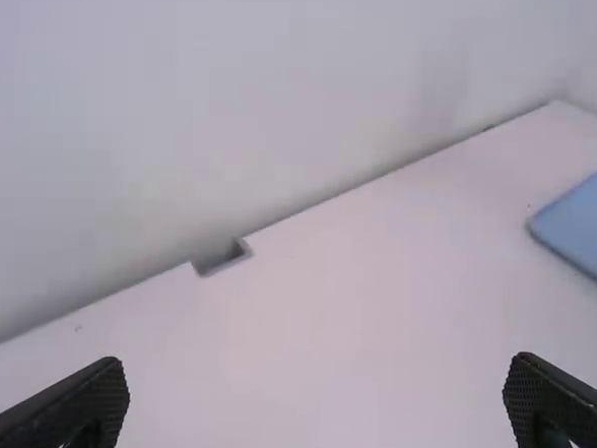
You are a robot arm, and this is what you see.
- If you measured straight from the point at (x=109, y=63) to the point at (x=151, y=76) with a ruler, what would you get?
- 3.3 centimetres
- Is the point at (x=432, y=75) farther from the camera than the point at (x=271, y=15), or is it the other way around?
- The point at (x=432, y=75) is farther.
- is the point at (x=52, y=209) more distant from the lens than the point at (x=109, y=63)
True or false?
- true
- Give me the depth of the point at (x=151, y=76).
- Depth: 32.7 centimetres.
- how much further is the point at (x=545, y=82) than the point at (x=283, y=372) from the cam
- Close to 38.2 centimetres.
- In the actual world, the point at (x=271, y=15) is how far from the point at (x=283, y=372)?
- Estimated: 31.9 centimetres.
